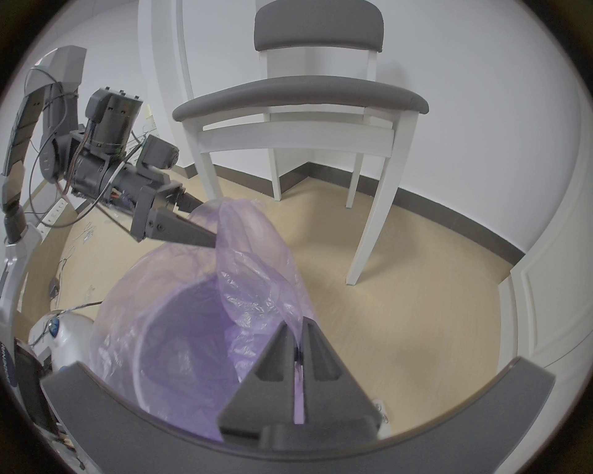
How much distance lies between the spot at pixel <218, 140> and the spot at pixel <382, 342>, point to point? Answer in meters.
About 0.540 meters.
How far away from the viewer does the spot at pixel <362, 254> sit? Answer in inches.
About 13.3 inches.
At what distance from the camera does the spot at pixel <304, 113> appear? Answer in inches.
About 17.5 inches.
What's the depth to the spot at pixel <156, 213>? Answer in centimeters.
About 10.8 centimeters.
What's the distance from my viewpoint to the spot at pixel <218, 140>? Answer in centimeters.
About 22.1 centimeters.
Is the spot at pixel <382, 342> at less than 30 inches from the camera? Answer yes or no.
Yes.
